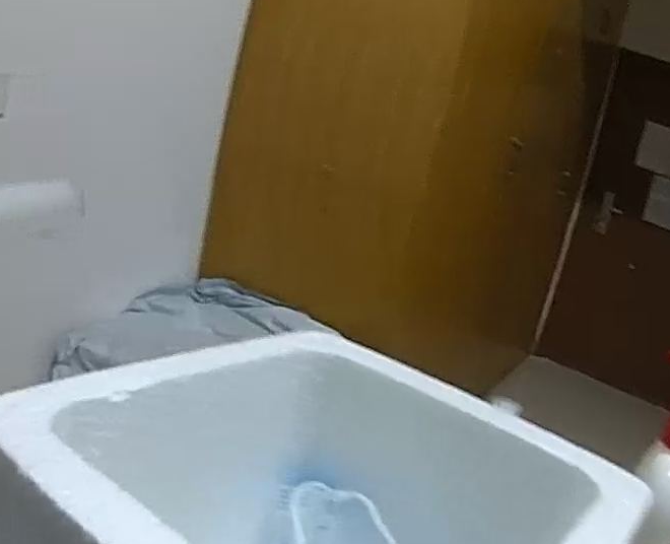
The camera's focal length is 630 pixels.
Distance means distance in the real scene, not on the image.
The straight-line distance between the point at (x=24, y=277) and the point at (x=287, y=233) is 641 mm.
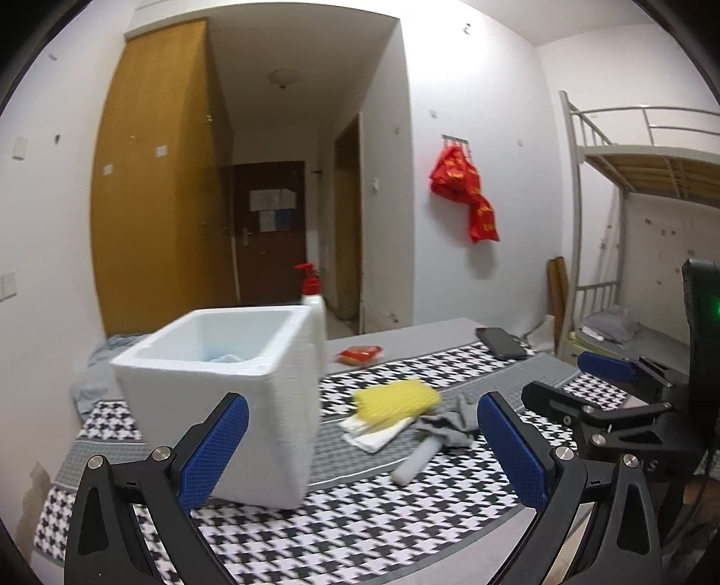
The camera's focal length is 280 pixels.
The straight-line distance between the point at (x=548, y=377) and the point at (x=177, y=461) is 549 mm.
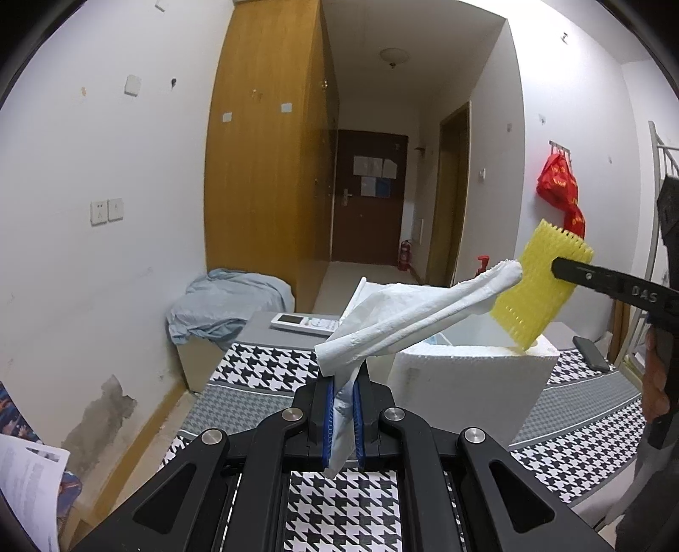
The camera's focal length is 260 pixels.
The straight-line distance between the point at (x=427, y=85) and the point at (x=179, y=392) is 3738 mm.
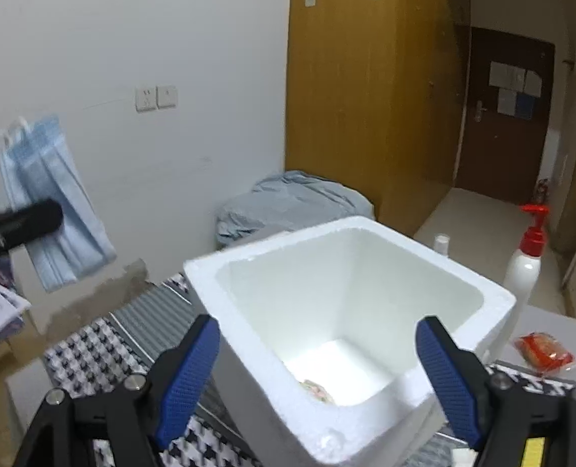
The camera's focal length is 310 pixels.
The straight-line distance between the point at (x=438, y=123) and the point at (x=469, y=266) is 1094 mm.
